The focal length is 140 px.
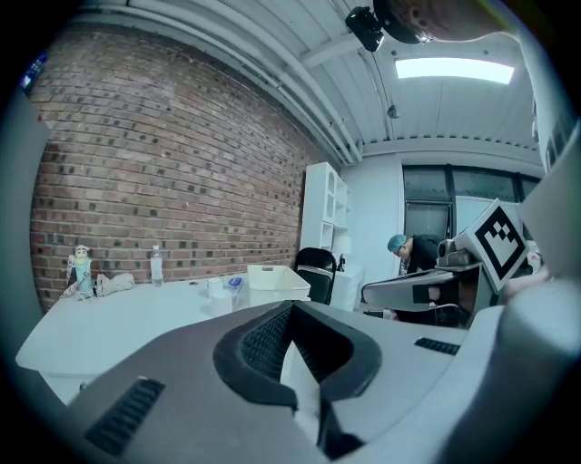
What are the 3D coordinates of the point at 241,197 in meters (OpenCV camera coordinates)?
(-0.370, -0.289, 1.002)

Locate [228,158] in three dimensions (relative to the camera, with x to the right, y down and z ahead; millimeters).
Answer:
(-450, -559, 876)

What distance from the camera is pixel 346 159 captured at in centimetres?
222.3

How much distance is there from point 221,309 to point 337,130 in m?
2.34

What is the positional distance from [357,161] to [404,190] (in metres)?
1.00

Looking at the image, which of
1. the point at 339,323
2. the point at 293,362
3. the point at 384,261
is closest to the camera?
the point at 339,323

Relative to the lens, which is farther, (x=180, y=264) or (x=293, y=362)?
(x=180, y=264)

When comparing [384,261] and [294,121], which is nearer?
[294,121]

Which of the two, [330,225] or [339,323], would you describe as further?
[330,225]

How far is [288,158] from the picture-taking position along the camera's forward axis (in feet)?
4.43

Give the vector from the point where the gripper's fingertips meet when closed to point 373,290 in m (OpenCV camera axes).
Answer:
(0.094, 0.015, 0.037)

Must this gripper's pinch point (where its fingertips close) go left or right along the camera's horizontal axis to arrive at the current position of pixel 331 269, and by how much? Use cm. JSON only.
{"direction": "right", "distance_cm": 37.8}

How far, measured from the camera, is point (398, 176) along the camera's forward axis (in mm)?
1873

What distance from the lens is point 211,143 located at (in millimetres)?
762

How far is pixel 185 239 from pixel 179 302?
0.39 metres

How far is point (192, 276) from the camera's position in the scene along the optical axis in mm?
756

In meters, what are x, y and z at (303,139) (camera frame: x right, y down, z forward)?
(0.172, -1.217, 1.535)

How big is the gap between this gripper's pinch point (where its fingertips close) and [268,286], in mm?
772

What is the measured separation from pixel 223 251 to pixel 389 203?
7.991 feet

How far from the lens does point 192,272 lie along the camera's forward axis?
2.500 ft

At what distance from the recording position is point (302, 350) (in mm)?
80

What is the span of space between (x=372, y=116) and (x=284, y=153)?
1.55 meters

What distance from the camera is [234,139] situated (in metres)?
0.89

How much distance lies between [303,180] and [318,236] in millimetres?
709

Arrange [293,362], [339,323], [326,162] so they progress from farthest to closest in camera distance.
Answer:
[326,162], [293,362], [339,323]

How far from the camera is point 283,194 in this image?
1.34m

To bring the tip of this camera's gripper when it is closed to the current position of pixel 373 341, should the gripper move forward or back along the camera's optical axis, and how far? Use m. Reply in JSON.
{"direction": "back", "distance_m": 0.064}
